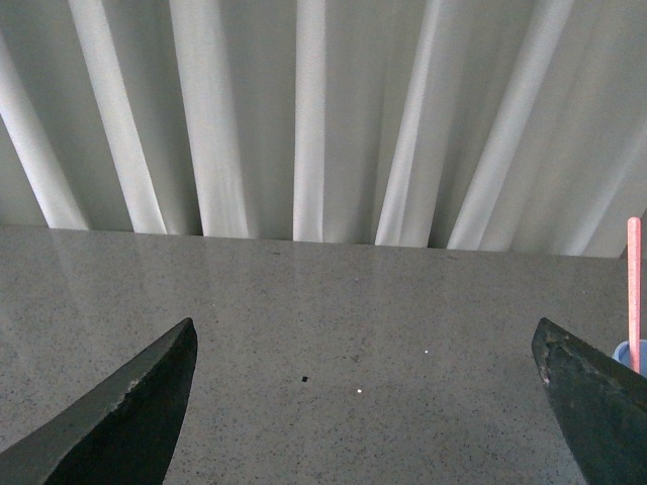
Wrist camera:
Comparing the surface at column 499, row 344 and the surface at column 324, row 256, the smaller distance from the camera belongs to the surface at column 499, row 344.
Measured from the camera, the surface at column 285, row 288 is 57 cm away.
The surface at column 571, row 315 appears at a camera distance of 53 cm.
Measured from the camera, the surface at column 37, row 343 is 47 cm away.
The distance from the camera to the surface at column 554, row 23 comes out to 45 cm.
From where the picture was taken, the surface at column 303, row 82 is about 52 cm away.
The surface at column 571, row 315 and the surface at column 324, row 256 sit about 35 cm from each other.
